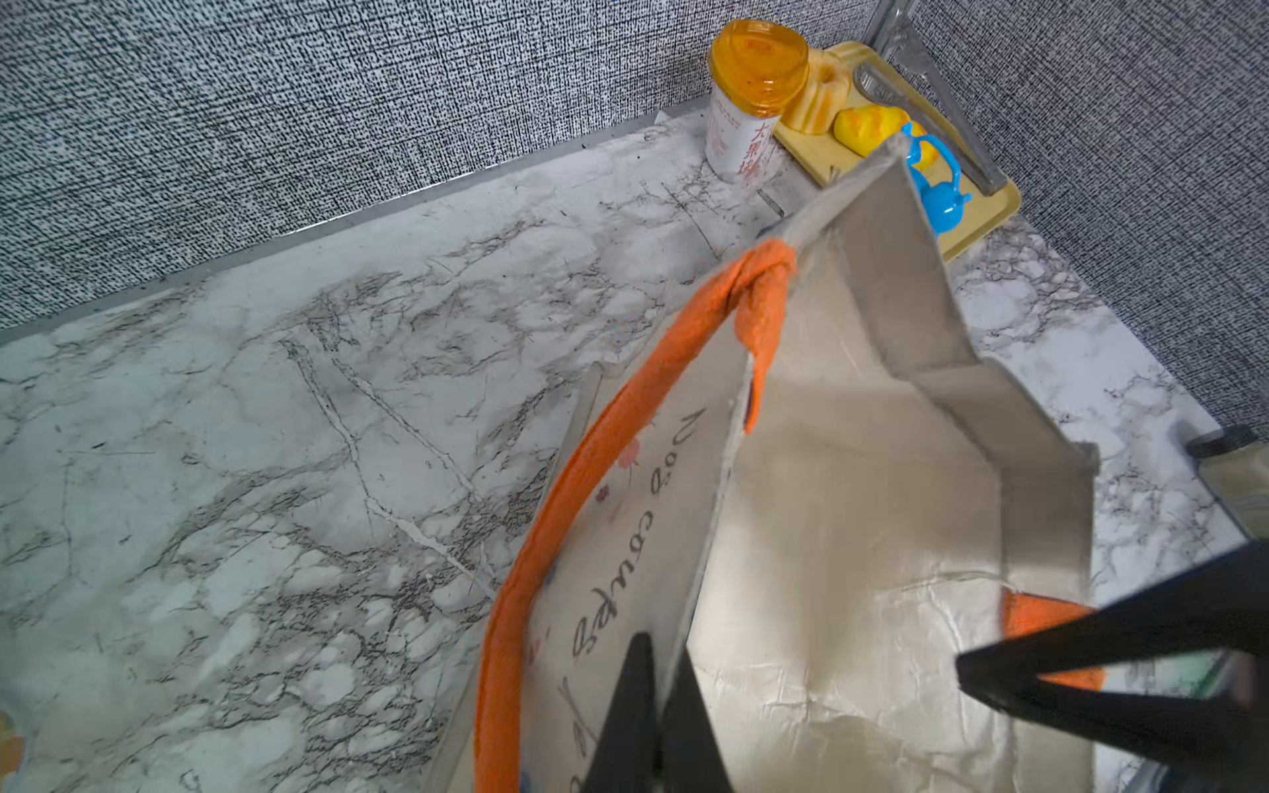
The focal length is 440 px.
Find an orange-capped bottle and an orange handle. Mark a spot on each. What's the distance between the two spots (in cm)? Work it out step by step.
Orange-capped bottle: at (760, 51), depth ≈ 40.8 cm
Orange handle: at (747, 290), depth ≈ 10.8 cm
Offset in the image plane ≈ 28.9 cm
Depth offset = 40.8 − 10.8 = 30.0 cm
Straight-line distance = √(offset in the image plane² + depth offset²) = √(28.9² + 30.0²) = 41.7 cm
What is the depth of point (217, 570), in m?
0.30
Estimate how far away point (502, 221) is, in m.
0.43
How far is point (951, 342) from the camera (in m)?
0.18
